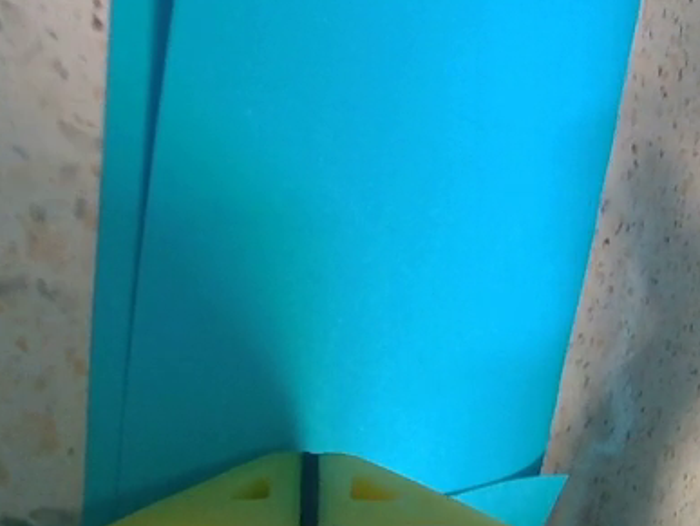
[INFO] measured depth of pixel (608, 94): 13.7cm
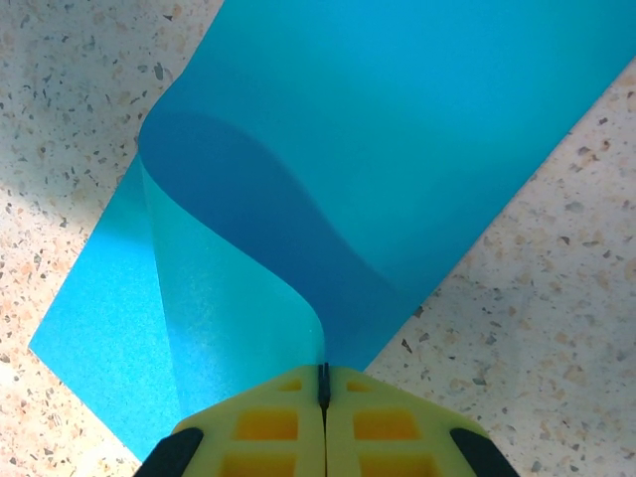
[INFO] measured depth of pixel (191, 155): 11.8cm
